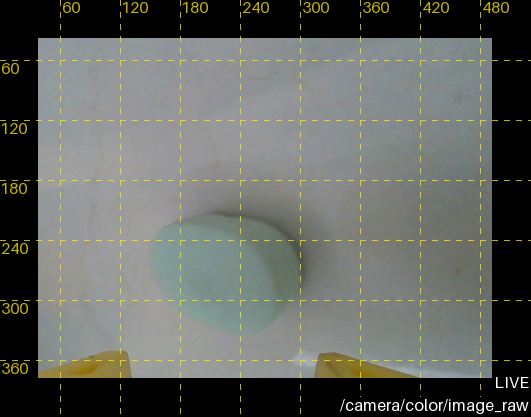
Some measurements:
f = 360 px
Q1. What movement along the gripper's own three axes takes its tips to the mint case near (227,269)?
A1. right: 0.002 metres / up: 0.007 metres / forward: 0.038 metres

